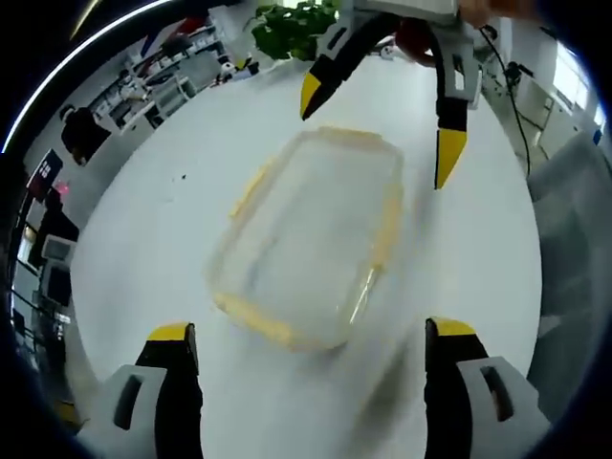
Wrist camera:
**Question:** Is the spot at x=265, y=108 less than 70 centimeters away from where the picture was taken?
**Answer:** Yes.

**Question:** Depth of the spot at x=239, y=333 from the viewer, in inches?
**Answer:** 7 inches.

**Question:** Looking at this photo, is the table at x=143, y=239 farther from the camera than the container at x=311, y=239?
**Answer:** Yes.

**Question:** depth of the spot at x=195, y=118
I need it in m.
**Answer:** 0.50 meters.

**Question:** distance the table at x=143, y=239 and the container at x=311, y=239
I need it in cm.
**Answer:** 30 centimeters.

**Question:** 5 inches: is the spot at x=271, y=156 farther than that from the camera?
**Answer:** Yes.

